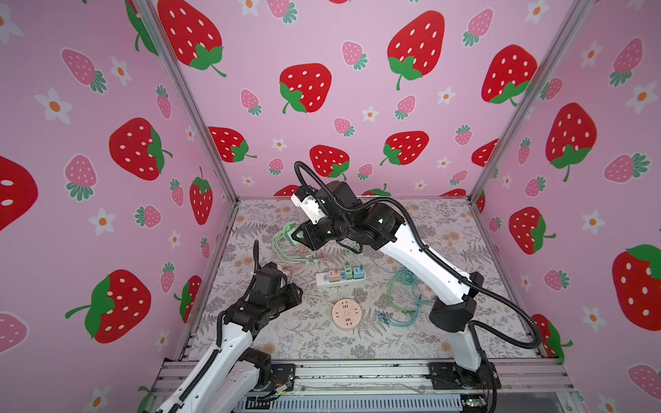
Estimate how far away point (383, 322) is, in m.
0.860
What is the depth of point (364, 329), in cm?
85.0
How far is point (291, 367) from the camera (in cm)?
77.1
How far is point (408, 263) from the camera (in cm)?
49.2
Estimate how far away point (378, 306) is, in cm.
90.0
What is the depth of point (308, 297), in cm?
92.0
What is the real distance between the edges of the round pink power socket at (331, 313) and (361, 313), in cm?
10.1
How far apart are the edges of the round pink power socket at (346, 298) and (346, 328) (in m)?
0.096
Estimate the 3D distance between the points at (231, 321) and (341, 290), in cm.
46.4
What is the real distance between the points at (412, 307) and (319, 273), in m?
0.366
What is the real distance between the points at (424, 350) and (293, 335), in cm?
43.1
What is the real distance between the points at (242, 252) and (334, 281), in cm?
41.8
